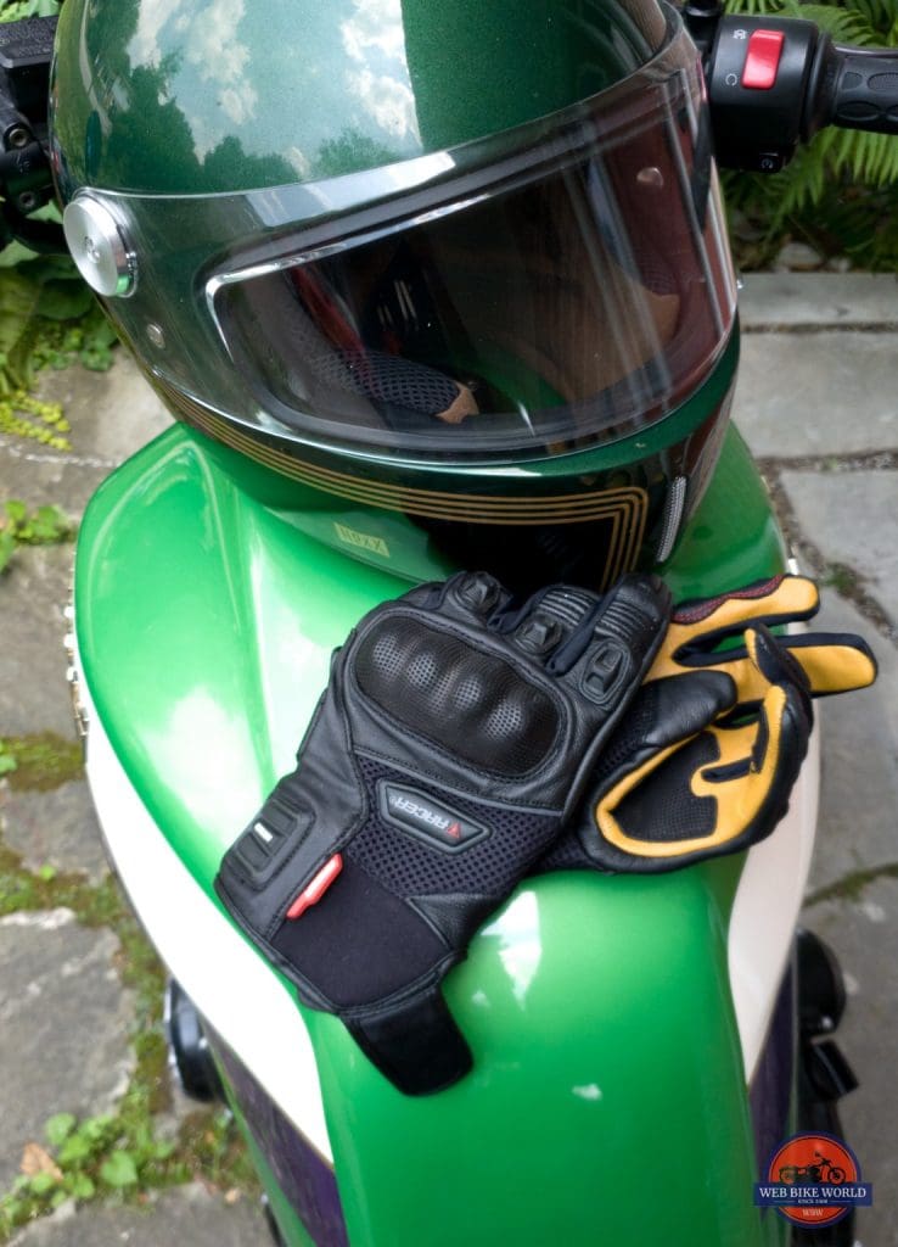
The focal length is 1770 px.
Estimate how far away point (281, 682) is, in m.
0.75
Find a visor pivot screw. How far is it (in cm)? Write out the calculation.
Location: (100, 247)
Opposite edges: (74, 197), (123, 297)
Apparent size = sqrt((123 - 74)^2 + (297 - 197)^2) = 111 px
True size ≈ 4.6 cm
Distance = focal length * true size / apparent size = 1770 * 4.6 / 111 = 73.4 cm
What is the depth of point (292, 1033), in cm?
71.9
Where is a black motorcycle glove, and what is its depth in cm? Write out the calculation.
Location: (432, 798)
Opposite edges: (309, 1004), (560, 588)
Apparent size = sqrt((560 - 309)^2 + (1004 - 588)^2) = 486 px
True size ≈ 18.8 cm
Distance = focal length * true size / apparent size = 1770 * 18.8 / 486 = 68.5 cm
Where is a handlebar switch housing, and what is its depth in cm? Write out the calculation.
Location: (761, 89)
Opposite edges: (750, 168), (772, 17)
Apparent size = sqrt((772 - 750)^2 + (168 - 17)^2) = 153 px
True size ≈ 6.7 cm
Distance = focal length * true size / apparent size = 1770 * 6.7 / 153 = 77.5 cm
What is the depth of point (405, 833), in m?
0.68
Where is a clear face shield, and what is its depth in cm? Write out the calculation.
Location: (453, 286)
Opposite edges: (134, 341), (722, 241)
Apparent size = sqrt((722 - 134)^2 + (341 - 241)^2) = 596 px
True size ≈ 24.4 cm
Distance = focal length * true size / apparent size = 1770 * 24.4 / 596 = 72.5 cm
